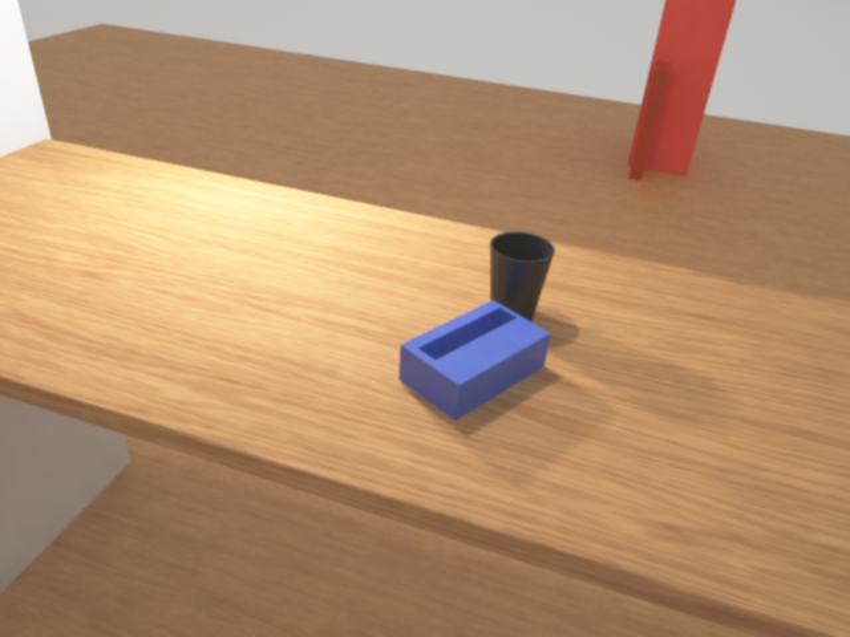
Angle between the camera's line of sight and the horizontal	34°
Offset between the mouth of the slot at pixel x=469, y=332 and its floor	0.9 inches
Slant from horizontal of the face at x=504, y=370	90°
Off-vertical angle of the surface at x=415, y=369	0°
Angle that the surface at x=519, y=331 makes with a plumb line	90°
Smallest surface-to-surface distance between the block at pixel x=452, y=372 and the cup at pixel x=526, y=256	0.8 inches
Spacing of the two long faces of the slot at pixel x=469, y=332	1.1 inches
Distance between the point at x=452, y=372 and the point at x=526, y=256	9.5 inches
